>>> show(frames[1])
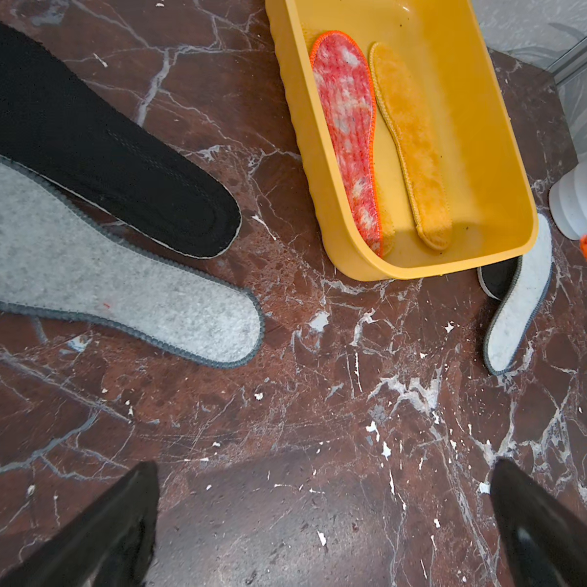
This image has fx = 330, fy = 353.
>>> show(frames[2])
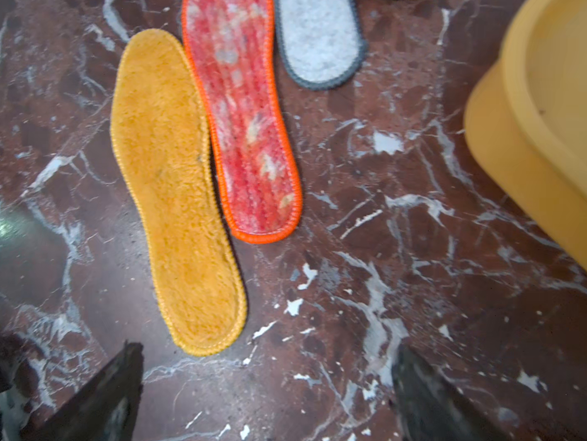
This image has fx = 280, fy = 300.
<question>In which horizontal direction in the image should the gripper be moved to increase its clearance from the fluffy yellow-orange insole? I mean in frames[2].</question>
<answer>Right.</answer>
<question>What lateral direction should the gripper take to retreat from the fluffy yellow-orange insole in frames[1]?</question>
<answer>Left.</answer>
